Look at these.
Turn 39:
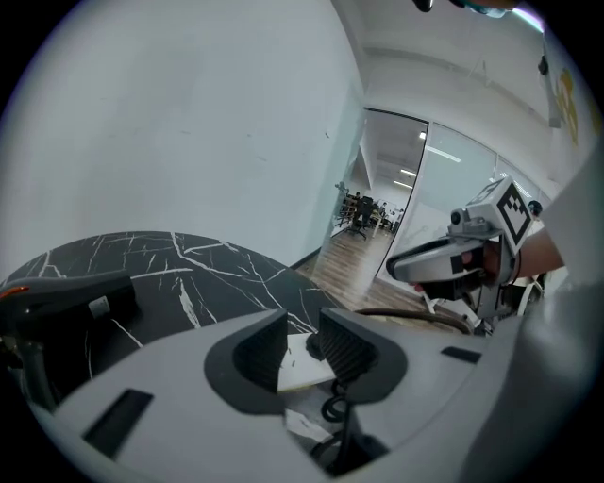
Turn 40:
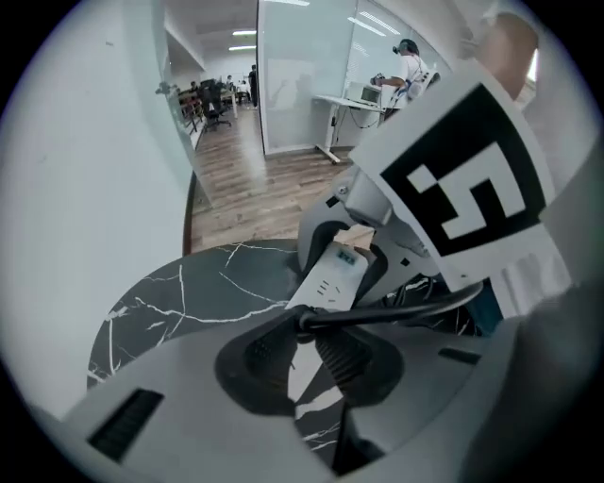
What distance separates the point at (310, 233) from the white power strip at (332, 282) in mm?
60 mm
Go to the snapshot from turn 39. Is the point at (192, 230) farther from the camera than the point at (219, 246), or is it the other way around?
the point at (192, 230)
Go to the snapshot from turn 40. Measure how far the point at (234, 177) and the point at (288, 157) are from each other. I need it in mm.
791 mm
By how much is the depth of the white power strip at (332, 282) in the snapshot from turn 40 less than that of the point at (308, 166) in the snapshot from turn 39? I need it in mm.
796 mm
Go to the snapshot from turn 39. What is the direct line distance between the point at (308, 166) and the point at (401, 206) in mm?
3521 mm
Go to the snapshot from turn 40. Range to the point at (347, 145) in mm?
1955 mm
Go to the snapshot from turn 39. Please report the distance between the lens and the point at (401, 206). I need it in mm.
3275 mm
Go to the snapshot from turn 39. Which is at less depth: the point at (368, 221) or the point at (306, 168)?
the point at (306, 168)
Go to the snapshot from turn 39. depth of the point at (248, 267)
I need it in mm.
287 mm
